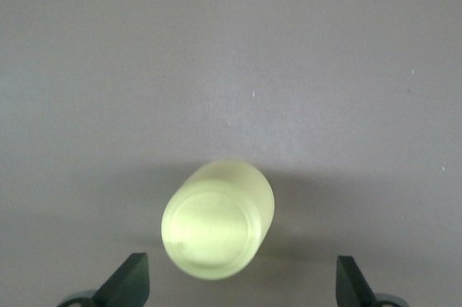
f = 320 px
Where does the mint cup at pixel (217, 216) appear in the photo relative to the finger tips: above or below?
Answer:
above
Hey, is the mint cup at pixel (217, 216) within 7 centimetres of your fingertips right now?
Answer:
yes
